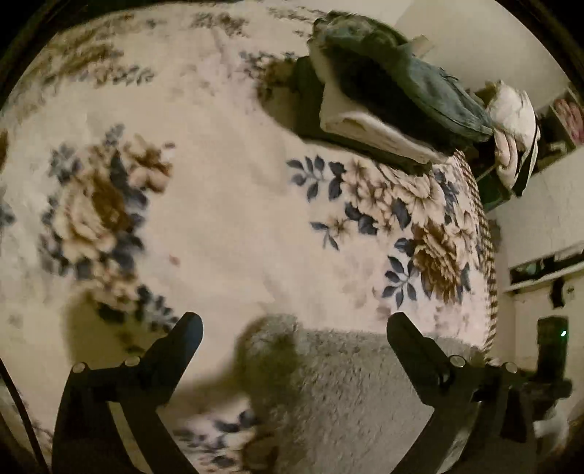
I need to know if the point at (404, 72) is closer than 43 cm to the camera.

Yep

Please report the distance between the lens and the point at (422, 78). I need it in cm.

20.5 cm

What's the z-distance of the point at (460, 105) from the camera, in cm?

23.2 cm

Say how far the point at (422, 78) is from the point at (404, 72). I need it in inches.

1.3 in

